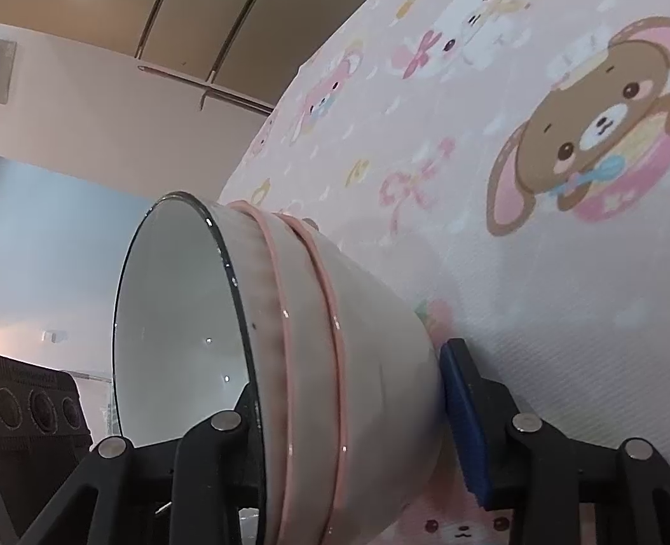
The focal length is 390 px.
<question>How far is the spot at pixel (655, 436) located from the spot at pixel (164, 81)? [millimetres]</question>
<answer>~1678 mm</answer>
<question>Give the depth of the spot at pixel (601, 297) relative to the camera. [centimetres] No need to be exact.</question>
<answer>~9 cm</answer>
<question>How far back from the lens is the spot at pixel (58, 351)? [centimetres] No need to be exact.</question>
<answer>~220 cm</answer>
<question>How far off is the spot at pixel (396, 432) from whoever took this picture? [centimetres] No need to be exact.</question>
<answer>~8 cm</answer>
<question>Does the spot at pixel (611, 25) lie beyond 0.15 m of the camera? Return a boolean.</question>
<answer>false</answer>
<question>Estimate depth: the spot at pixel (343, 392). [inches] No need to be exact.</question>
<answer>~3 in</answer>
